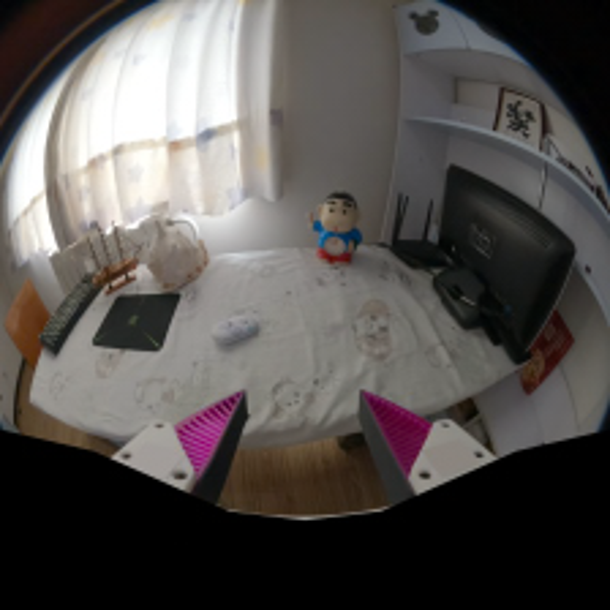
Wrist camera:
At which pixel can you see the black router, and how far away, in metres? Format: JSON
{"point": [420, 254], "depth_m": 0.78}
Where in the image do you see a small white mouse, and how far from the camera (in metres)? Format: JSON
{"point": [238, 330], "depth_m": 0.50}
Need to know the nearer one: the spot at pixel (401, 388) or the spot at pixel (382, 319). Format: JSON
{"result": "spot at pixel (401, 388)"}
What is the distance between the camera and the spot at pixel (273, 268) (metres)? Round it. Format: JSON
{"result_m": 0.72}
Locate a white patterned tablecloth and estimate the distance from the camera (metres). Format: JSON
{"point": [328, 349], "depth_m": 0.50}
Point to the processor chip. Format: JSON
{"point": null}
